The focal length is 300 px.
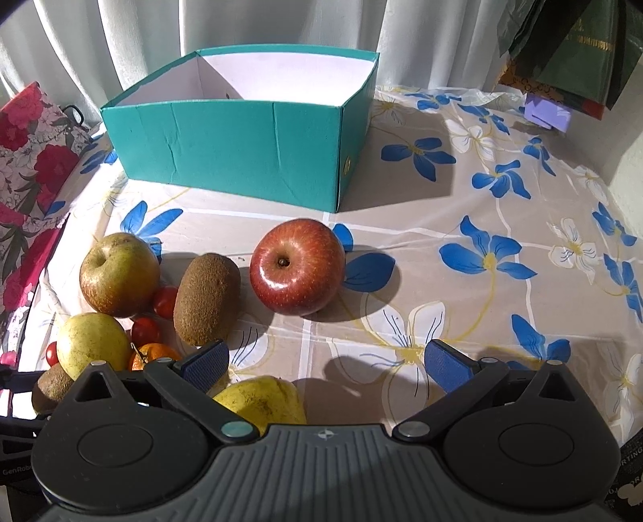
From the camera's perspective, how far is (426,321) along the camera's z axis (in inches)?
8.68

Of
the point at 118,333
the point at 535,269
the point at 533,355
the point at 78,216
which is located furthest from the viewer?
the point at 78,216

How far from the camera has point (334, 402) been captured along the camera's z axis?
0.19 meters

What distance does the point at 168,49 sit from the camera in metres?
0.34

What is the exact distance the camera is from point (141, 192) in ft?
0.99

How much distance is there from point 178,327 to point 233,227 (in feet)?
0.38

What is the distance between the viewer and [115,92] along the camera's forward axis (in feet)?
1.30

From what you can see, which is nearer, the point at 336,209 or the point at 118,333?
the point at 118,333

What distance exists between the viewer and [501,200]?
303 millimetres

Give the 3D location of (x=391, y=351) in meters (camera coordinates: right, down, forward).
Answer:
(0.048, 0.058, 0.207)

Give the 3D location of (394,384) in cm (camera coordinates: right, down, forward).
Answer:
(4.8, 7.9, 19.3)

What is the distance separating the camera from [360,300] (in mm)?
230

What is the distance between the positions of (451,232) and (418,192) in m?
0.06

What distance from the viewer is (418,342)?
21.1 cm

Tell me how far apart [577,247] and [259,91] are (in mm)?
489

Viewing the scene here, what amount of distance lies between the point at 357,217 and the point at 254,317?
0.13 metres

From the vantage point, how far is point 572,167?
15.04 inches

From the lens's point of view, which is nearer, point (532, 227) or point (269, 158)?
point (269, 158)

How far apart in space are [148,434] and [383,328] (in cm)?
18.8

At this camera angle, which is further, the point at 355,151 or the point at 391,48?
the point at 391,48

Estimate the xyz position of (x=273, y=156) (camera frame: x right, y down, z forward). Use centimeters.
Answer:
(-4.5, -9.8, 24.2)

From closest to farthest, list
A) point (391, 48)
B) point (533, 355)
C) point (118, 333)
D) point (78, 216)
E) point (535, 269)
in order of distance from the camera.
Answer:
point (118, 333) → point (533, 355) → point (535, 269) → point (78, 216) → point (391, 48)

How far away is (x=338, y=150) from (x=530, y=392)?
212 mm
